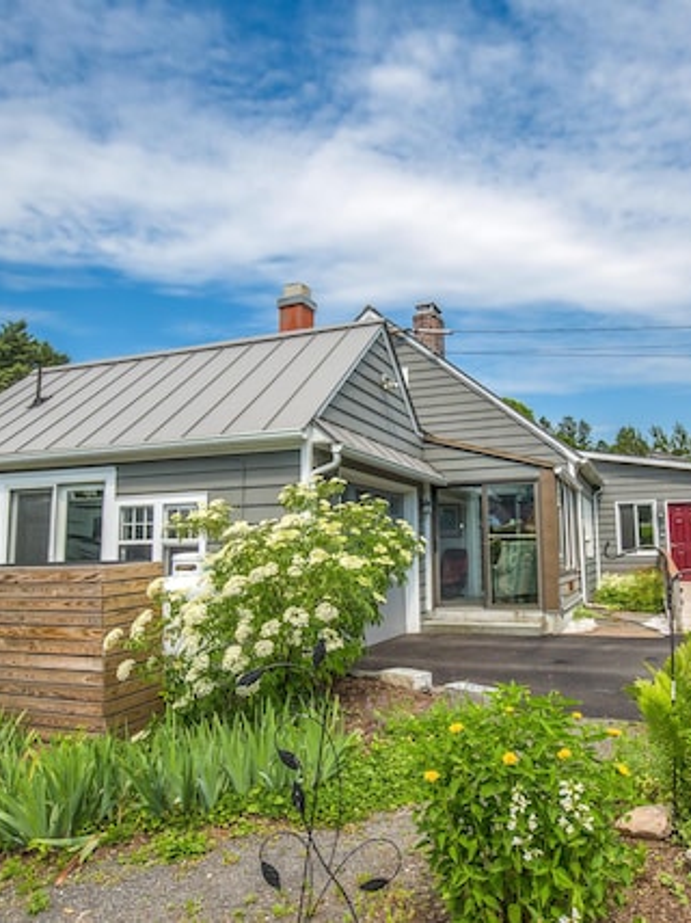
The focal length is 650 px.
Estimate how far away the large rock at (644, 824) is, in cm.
313.7
